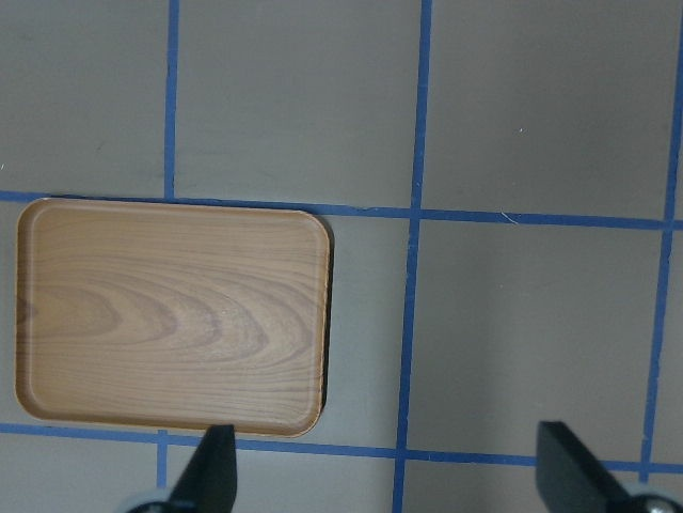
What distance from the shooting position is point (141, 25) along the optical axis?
484mm

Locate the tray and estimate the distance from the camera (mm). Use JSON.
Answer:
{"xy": [171, 316], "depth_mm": 499}

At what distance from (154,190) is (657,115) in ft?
1.625

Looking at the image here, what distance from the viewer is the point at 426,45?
476 mm

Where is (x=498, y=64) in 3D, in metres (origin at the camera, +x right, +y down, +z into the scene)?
(0.148, -0.186, 0.475)

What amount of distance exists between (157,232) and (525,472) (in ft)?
1.449

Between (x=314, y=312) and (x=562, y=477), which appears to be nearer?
(x=562, y=477)

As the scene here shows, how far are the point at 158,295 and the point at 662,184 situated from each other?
0.506 m

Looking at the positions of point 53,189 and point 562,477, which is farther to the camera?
point 53,189

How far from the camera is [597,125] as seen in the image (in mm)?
476

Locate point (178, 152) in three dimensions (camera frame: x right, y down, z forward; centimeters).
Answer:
(-16.4, -10.5, 49.0)

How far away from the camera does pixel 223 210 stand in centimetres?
49.1

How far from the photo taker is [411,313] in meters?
0.492

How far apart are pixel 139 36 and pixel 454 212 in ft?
1.158

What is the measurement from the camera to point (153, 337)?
50.1cm

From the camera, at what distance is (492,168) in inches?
18.95

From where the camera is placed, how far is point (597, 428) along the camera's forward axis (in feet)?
1.619
